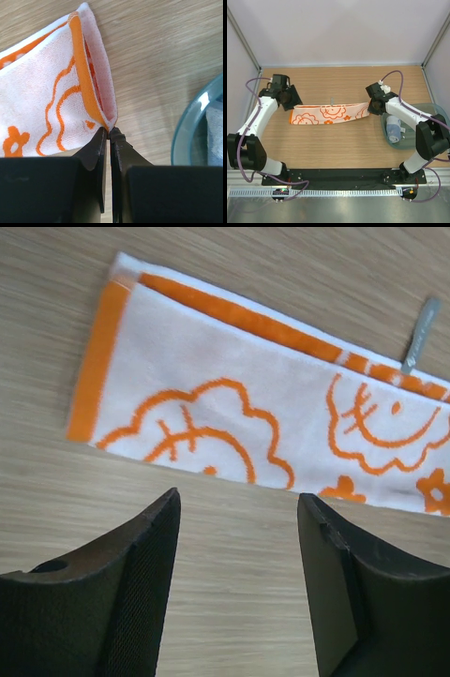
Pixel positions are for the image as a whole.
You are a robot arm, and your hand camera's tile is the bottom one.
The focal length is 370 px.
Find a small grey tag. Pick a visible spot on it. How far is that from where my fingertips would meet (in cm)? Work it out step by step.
Where the fingertips would meet: at (241, 499), depth ≈ 14.9 cm
Small grey tag: at (421, 325), depth ≈ 31.1 cm
Ahead = object depth - fingertip depth = 31.1 - 14.9 = 16.2 cm
Right of the fingertips ≈ 14.9 cm
Down from the fingertips ≈ -12.7 cm
Total distance = √(ahead² + right² + down²) = √(16.2² + 14.9² + (-12.7)²) = 25.4 cm
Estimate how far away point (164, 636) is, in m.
0.346
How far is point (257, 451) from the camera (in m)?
0.303
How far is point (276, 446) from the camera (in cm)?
30.8
